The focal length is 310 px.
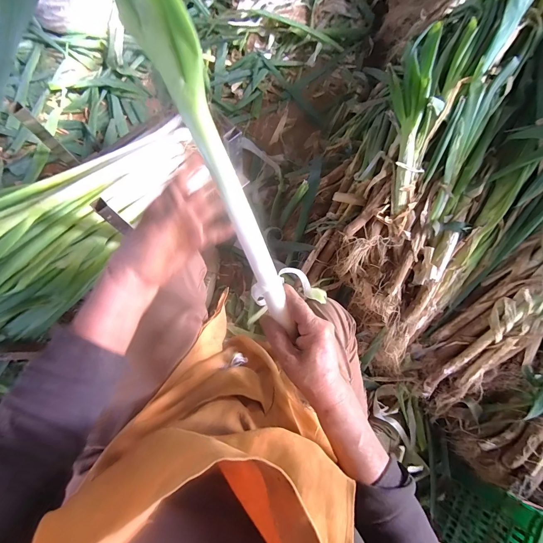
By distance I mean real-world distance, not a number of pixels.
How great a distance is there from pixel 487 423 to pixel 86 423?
33.99 inches

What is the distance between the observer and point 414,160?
2.297 feet

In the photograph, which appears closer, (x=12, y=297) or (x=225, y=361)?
(x=225, y=361)

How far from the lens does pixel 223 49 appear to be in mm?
1155

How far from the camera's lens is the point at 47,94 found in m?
1.070

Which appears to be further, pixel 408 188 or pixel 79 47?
pixel 79 47

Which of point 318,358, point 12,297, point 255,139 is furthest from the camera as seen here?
point 255,139

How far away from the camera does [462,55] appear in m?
0.682

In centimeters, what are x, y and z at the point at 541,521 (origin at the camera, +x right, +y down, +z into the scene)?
(50.6, 46.7, 57.2)

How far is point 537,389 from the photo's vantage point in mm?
673

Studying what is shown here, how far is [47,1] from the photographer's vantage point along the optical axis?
1.030 metres

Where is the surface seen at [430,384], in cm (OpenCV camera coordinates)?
(38.1, 27.1, 73.3)

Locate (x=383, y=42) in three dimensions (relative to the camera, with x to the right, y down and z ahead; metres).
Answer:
(0.429, -0.874, 1.167)

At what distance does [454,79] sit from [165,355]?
0.823 m

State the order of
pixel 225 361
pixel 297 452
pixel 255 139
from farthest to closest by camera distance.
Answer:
pixel 255 139 > pixel 225 361 > pixel 297 452

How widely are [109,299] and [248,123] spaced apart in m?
0.964

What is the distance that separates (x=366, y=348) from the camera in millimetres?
761

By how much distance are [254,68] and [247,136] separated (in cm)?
28.2

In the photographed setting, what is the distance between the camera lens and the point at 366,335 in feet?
2.455

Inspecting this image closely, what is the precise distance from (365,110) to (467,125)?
31.4 cm

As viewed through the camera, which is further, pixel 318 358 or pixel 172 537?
pixel 318 358

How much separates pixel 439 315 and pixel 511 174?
360 millimetres

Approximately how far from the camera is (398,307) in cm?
70.2
